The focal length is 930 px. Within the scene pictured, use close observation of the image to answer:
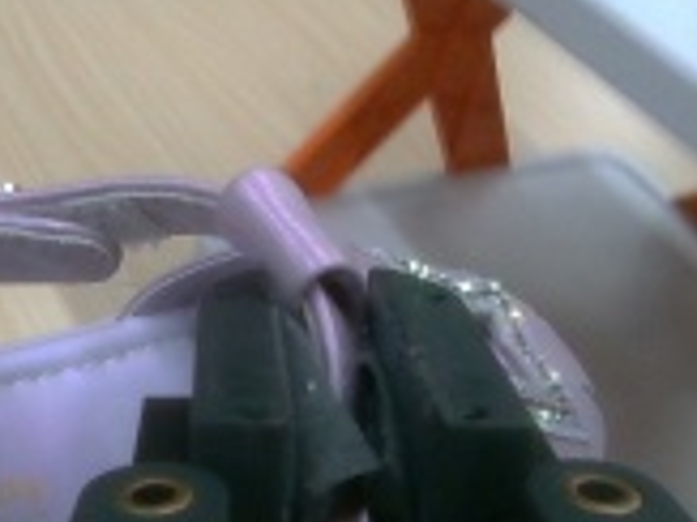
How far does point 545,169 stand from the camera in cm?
46.3

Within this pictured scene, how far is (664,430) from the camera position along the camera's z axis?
0.355 meters

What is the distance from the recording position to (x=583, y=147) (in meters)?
0.508

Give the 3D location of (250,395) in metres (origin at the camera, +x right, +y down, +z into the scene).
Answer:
(-0.009, 0.012, 0.083)

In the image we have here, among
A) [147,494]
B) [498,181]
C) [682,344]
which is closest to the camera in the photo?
[147,494]

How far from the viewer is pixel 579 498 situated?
7.2 centimetres

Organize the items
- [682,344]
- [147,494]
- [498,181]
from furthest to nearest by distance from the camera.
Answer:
[498,181] → [682,344] → [147,494]

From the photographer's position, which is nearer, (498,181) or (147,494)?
(147,494)

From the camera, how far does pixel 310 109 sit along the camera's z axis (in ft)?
1.513

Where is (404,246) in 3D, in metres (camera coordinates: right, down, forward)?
(0.021, -0.006, 0.386)

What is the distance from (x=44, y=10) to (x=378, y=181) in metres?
0.197

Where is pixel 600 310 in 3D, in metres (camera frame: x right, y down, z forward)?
(0.102, 0.020, 0.397)

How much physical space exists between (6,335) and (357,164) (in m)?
0.158

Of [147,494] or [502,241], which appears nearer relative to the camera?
[147,494]

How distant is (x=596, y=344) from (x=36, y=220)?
0.273 metres

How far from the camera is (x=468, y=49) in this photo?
37.8cm

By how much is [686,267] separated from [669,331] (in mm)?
51

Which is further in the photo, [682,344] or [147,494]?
[682,344]

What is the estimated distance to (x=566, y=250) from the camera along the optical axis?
420mm

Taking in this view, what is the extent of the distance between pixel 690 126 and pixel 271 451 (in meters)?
0.134

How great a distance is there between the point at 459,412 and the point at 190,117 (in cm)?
36.6

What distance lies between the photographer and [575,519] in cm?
6.8

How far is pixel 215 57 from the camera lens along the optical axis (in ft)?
1.551
